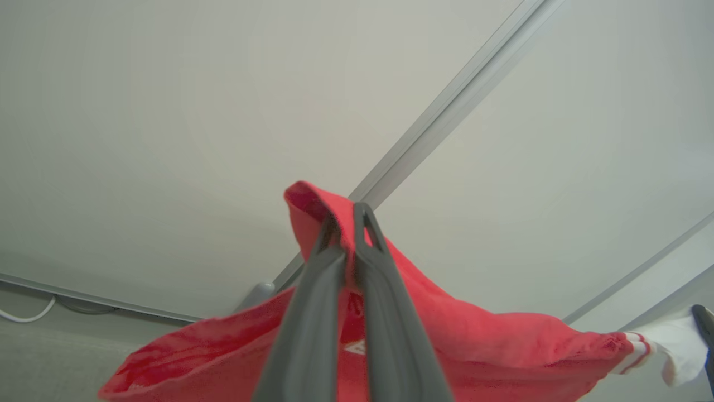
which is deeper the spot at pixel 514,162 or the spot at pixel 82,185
The spot at pixel 514,162 is more distant.

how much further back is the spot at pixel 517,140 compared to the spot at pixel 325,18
by 170 mm

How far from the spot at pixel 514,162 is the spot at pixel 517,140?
Around 48 mm.

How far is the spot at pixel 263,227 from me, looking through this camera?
About 481 mm.

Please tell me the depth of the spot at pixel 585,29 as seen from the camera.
That's 419 mm.

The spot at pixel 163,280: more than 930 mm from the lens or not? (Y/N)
N.

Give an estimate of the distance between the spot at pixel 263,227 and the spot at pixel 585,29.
~630 mm

